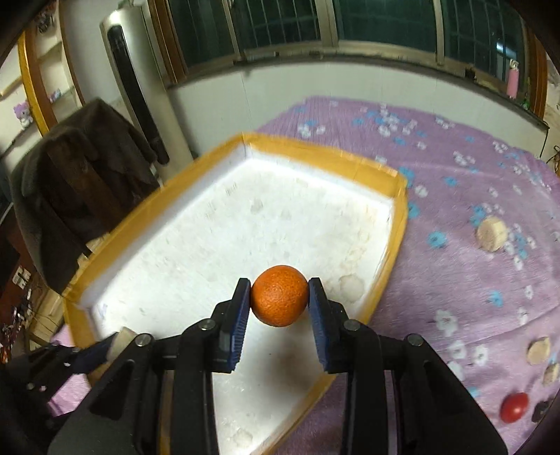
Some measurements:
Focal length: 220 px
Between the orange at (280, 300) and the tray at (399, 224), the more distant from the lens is the tray.
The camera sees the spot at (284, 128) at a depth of 369 mm.
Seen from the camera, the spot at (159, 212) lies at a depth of 212 mm.
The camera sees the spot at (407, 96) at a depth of 774 mm.
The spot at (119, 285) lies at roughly 180 mm from the camera.
